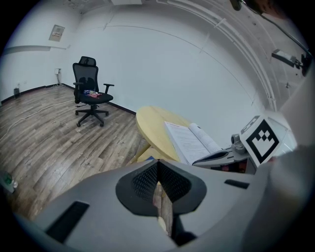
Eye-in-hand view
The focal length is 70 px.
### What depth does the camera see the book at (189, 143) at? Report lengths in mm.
291

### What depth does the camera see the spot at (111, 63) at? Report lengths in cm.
132.9

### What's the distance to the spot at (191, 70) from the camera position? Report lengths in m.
1.351

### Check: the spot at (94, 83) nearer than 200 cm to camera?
yes

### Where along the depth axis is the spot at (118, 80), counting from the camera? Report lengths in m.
1.529

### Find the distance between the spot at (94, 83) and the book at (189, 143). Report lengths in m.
1.739

